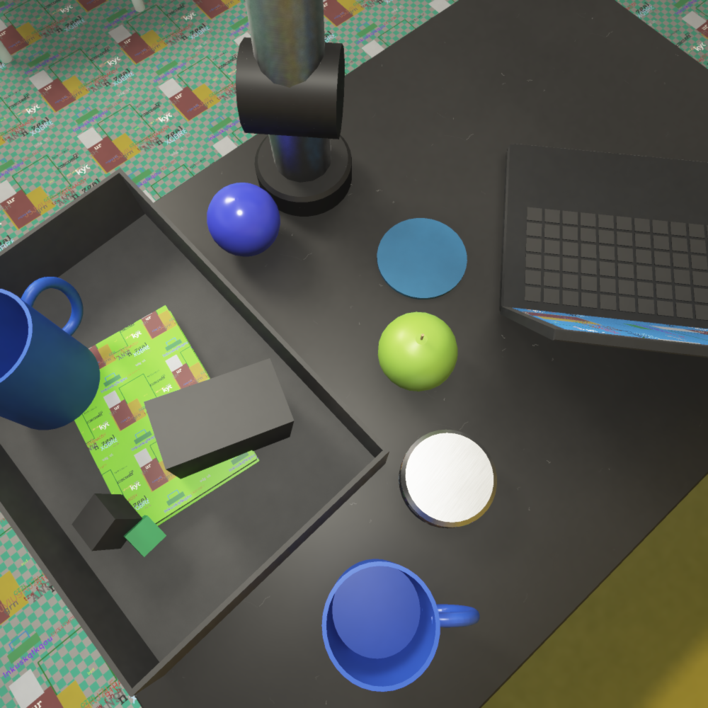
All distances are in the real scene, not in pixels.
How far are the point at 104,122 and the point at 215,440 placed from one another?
51.38 inches

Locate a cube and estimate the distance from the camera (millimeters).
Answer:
(144, 536), 477 millimeters

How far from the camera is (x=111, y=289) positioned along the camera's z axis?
59.1 centimetres

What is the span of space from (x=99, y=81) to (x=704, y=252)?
149.6 centimetres

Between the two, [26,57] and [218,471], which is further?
[26,57]

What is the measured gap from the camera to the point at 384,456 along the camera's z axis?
463mm

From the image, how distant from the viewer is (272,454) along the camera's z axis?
1.755 feet

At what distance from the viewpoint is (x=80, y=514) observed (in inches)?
18.59

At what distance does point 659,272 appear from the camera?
584 millimetres

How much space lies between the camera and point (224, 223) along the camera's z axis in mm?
546

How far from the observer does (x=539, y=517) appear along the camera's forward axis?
1.698ft

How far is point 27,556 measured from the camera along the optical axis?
1.101m

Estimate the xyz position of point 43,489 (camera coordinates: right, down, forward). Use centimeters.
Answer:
(-28.9, 12.6, 52.5)

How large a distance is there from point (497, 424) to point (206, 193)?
15.82 inches

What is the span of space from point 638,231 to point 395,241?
0.258 meters

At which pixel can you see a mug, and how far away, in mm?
[45, 362], 455 mm

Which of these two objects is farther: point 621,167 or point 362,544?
point 621,167

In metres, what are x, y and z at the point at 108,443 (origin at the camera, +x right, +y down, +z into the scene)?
(-0.227, 0.083, 0.523)

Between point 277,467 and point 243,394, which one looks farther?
point 277,467
